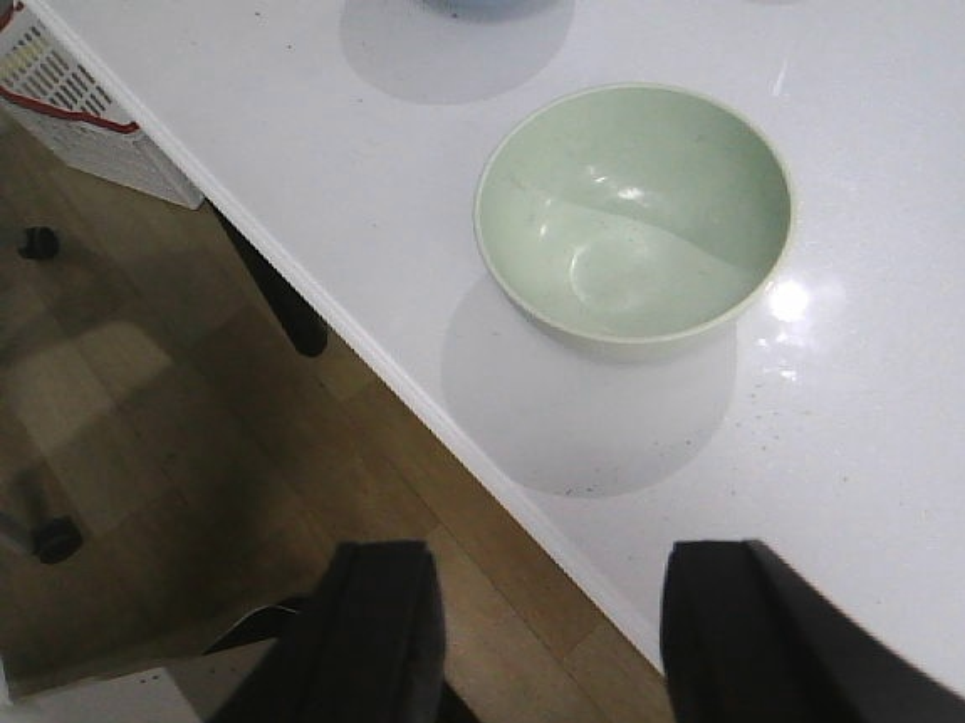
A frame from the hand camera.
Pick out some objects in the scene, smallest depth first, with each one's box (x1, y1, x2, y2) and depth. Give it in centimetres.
light green bowl: [475, 84, 792, 356], 39.7 cm
black caster wheel: [32, 517, 82, 564], 118.2 cm
black caster wheel: [18, 226, 59, 260], 142.2 cm

